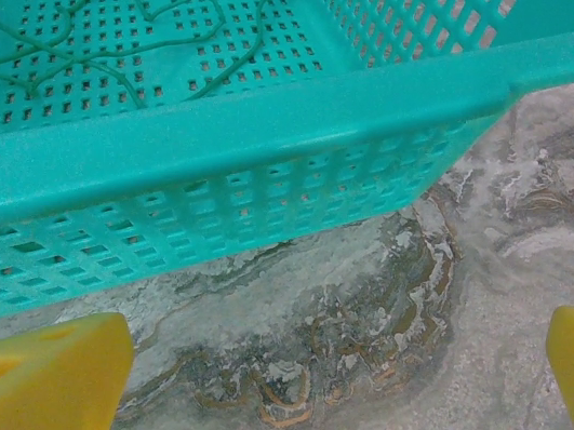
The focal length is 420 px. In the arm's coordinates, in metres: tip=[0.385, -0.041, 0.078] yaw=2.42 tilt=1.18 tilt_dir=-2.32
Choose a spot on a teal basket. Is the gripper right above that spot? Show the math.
Teal basket: pixel (422, 19)
Where the gripper would land: (329, 403)
Error right in the picture ≈ 0.037 m
Error up in the picture ≈ 0.135 m
Picture right, in the arm's axes = (cos(yaw), sin(yaw)) = (cos(2.42), sin(2.42)) = (-0.751, 0.661)
Picture up, in the arm's axes = (-sin(yaw), cos(yaw)) = (-0.661, -0.751)
Move = error right · picture right + error up · picture up = 0.037 · (-0.751, 0.661) + 0.135 · (-0.661, -0.751) = (-0.117, -0.077) m
New position = tip + move = (0.385, -0.041) + (-0.117, -0.077) = (0.268, -0.118) m
Distance to move = √((-0.117)² + (-0.077)²) = 0.140 m
Lined up (within 0.02 m)? 0.140 ≥ 0.02, so no
